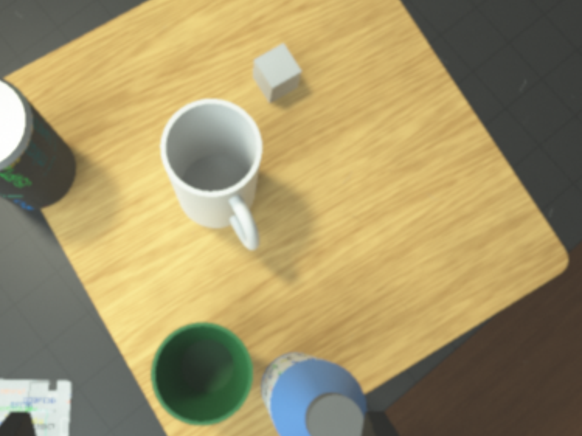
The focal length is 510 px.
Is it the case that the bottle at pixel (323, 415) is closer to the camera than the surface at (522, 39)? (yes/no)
yes

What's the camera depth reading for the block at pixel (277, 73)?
Around 462 mm.

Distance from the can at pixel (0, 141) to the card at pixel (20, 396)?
The distance is about 218 mm.

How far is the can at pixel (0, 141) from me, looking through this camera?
Roughly 341 mm.

